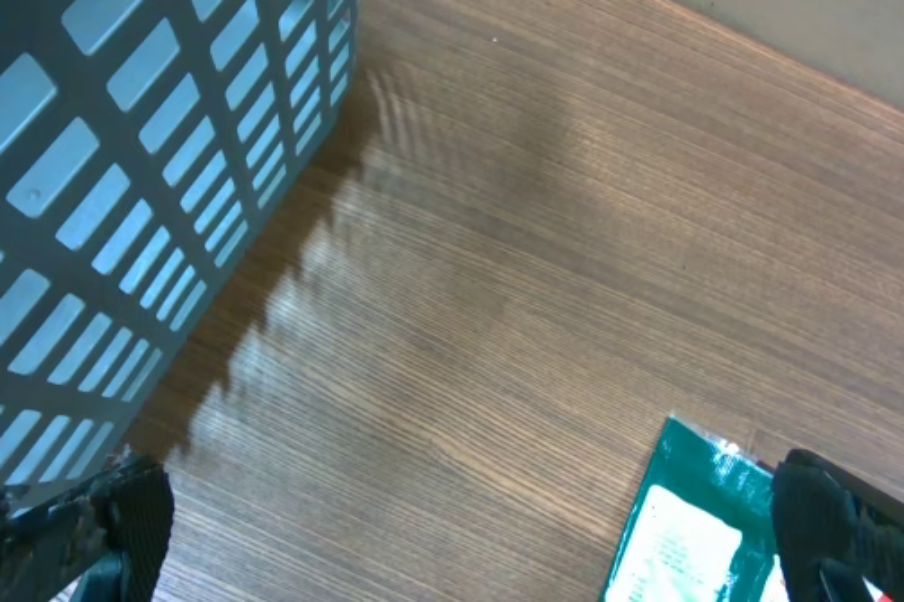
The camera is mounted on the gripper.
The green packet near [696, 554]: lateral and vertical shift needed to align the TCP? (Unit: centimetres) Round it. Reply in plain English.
The sideways and vertical offset from the gripper's axis to the green packet near [696, 554] is 11 centimetres right and 19 centimetres down.
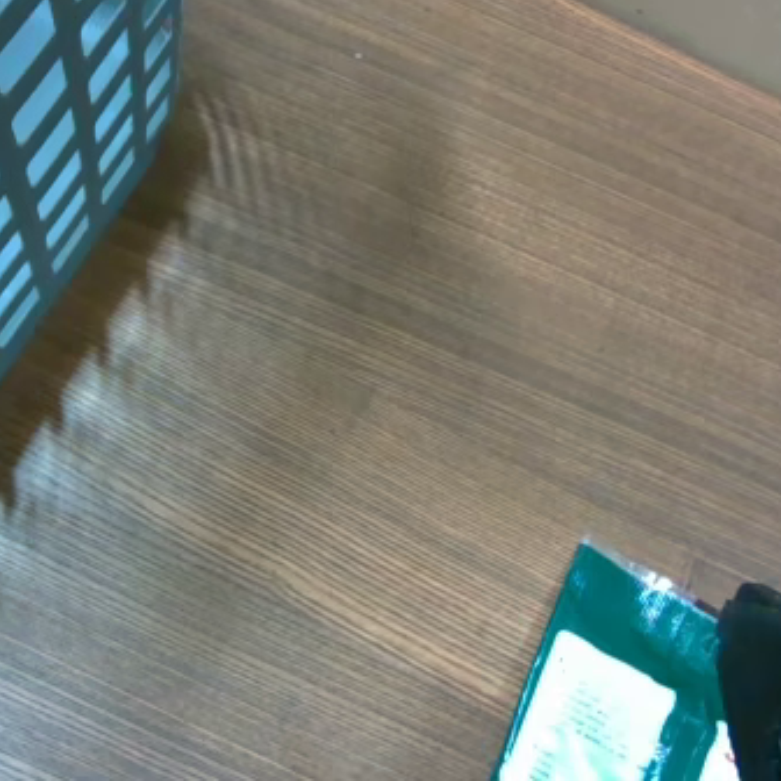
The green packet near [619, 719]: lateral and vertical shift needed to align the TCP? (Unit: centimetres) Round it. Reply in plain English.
The sideways and vertical offset from the gripper's axis to the green packet near [619, 719] is 11 centimetres right and 19 centimetres down.
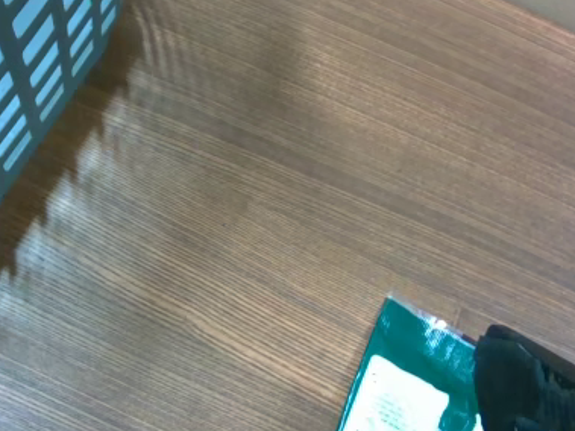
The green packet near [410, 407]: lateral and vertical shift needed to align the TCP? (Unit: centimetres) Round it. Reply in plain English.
The sideways and vertical offset from the gripper's axis to the green packet near [410, 407] is 11 centimetres right and 19 centimetres down.
